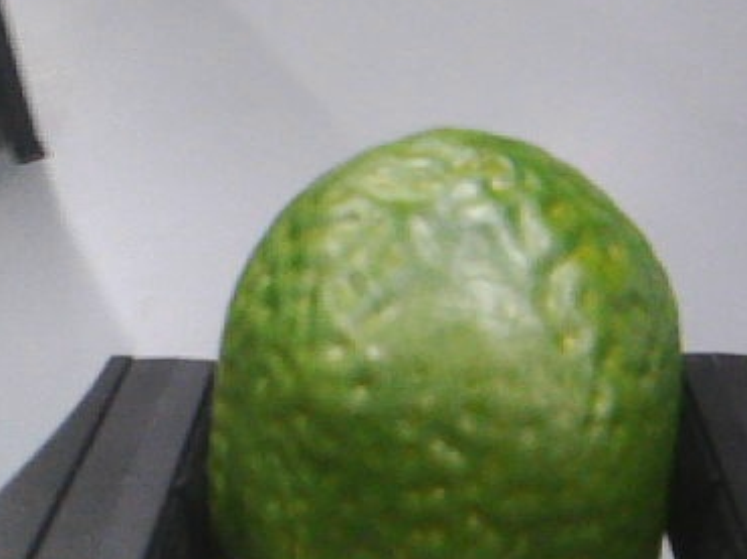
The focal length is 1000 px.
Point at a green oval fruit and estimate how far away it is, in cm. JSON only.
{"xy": [447, 410], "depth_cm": 9.4}
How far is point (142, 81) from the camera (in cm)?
189.2
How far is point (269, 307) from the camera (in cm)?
10.5
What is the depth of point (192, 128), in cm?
179.7
